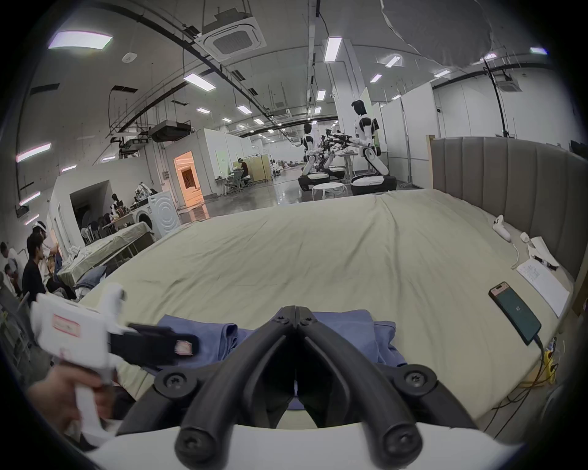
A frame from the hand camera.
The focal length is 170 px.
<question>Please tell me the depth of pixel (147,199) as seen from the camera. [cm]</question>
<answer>202.8 cm</answer>
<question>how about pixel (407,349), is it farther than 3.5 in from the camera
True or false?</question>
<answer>true</answer>
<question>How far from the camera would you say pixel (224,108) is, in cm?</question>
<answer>665.2 cm</answer>
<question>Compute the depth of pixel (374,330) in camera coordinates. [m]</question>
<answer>0.210 m</answer>
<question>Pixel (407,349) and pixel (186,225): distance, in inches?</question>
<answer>58.9 in</answer>
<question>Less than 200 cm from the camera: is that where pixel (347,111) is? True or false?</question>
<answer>false</answer>
